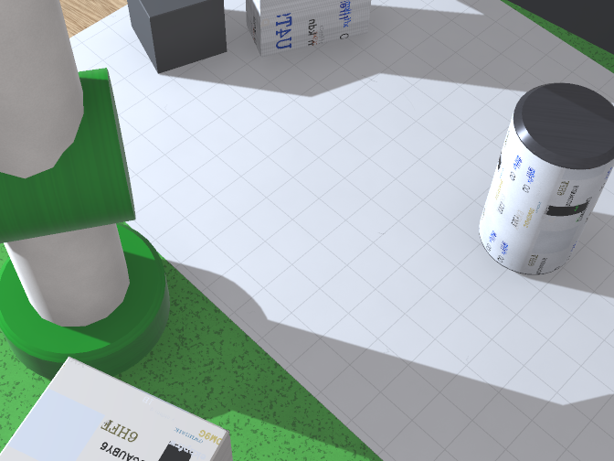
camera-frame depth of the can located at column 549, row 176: 20.7 inches
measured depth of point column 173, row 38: 27.0 inches
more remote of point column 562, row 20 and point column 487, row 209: point column 562, row 20
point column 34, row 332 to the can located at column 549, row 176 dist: 12.3 inches
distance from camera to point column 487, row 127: 27.0 inches
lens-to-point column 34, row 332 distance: 21.4 inches
